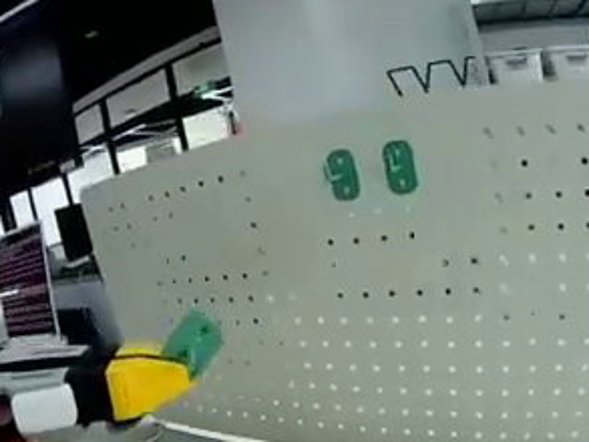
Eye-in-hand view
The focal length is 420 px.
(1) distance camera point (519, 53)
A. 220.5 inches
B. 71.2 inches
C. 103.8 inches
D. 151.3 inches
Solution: B
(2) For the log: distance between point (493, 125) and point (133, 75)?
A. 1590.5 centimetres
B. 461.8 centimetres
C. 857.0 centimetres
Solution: B
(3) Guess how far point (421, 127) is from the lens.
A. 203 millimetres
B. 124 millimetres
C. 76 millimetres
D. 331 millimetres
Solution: D
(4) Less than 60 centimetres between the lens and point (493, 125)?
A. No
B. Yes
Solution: B
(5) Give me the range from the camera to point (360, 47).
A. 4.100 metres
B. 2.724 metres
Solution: B
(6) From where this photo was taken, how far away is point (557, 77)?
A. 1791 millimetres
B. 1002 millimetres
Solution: A
